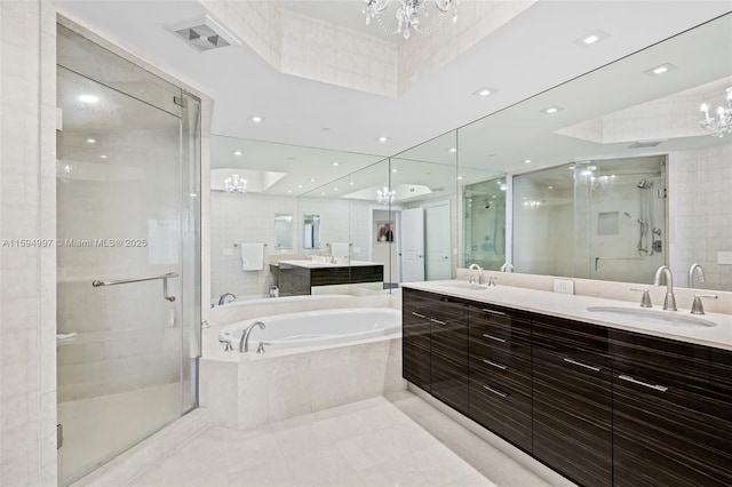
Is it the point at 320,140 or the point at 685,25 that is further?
the point at 320,140

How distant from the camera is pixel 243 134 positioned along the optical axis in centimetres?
329

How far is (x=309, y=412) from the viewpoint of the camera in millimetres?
2561

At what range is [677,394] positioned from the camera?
124cm

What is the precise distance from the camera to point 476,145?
3096mm

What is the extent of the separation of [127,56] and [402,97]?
1.72 metres

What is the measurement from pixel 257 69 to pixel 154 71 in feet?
2.30

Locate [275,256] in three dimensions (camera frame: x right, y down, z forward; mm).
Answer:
(-1101, 159, 4070)

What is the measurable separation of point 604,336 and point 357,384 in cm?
186

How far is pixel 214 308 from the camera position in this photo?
3213 mm

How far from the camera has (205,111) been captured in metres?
2.67

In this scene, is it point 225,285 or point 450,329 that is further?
point 225,285

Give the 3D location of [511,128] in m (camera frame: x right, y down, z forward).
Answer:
(1.18, -0.93, 2.73)

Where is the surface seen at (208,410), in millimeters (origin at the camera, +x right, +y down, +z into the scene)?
(-1131, 1205, 2418)

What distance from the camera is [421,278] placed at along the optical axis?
161 inches

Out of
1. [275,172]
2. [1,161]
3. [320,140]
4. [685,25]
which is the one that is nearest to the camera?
[1,161]

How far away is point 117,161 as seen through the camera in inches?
81.8

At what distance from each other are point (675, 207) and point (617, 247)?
1.17 ft

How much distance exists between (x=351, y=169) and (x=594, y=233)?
304cm

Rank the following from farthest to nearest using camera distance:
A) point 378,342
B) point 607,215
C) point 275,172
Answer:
1. point 275,172
2. point 378,342
3. point 607,215

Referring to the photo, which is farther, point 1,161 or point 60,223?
point 60,223

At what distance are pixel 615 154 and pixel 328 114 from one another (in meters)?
2.04

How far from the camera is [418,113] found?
2752 millimetres
